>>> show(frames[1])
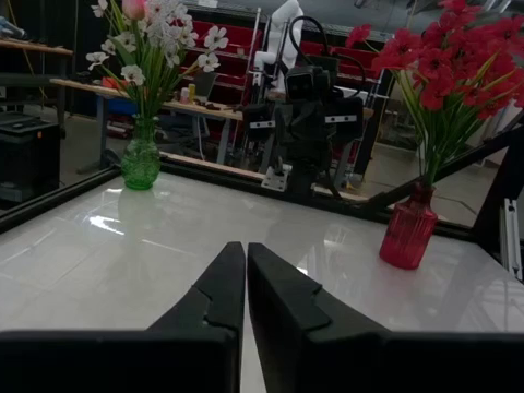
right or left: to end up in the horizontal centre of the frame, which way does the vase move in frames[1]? Left
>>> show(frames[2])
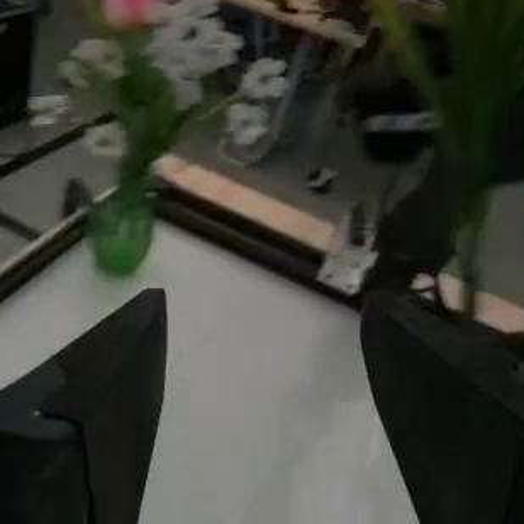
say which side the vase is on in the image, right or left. Left
